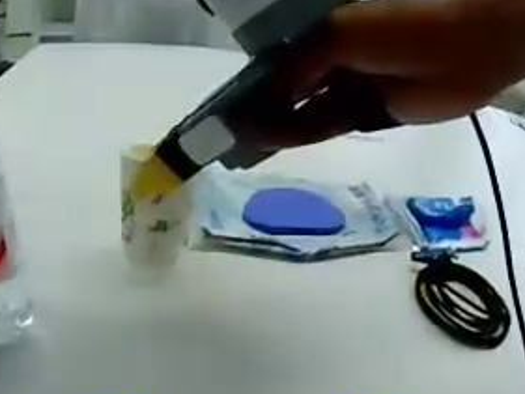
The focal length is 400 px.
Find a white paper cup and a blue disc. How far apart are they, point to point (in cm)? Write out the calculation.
White paper cup: pixel (156, 226), depth: about 27.5 cm
Blue disc: pixel (275, 211), depth: about 39.6 cm
Offset in the image plane: about 9.3 cm
Depth offset = 39.6 - 27.5 = 12.1 cm
Distance = sqrt(offset in the image plane^2 + depth offset^2) = sqrt(9.3^2 + 12.1^2) = 15.3 cm
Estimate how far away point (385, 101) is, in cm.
18.8
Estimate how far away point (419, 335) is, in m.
0.307
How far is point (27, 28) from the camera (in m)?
3.948
